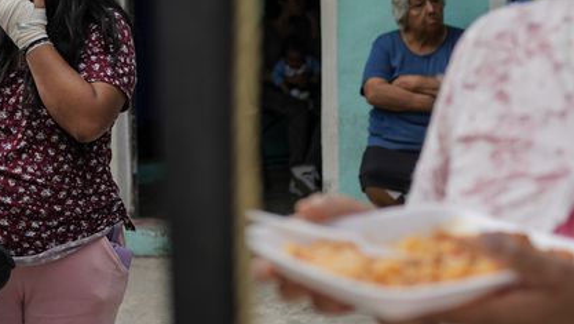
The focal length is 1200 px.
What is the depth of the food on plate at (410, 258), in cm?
128.1
